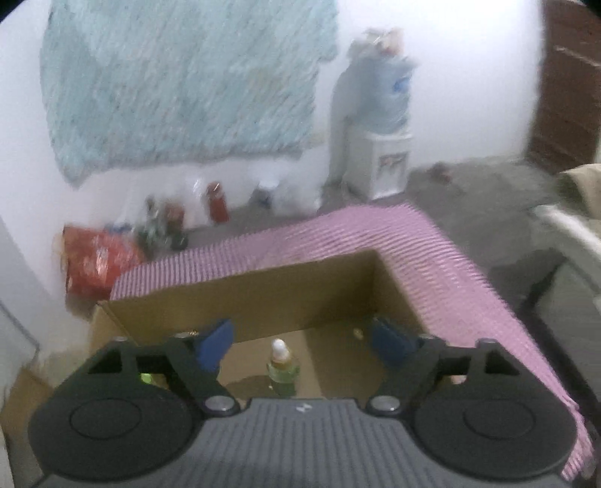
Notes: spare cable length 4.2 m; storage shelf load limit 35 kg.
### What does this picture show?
A black gripper with blue-tipped fingers is held over an open cardboard box with a small bottle-like object inside, in a room with a water jug on a white stand in the background.

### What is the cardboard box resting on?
It is resting on a surface covered with a pink and white patterned cloth.

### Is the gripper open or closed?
The gripper is open.

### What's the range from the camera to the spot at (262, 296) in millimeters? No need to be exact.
287 mm

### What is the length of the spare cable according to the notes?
The spare cable is 4.2 m long.

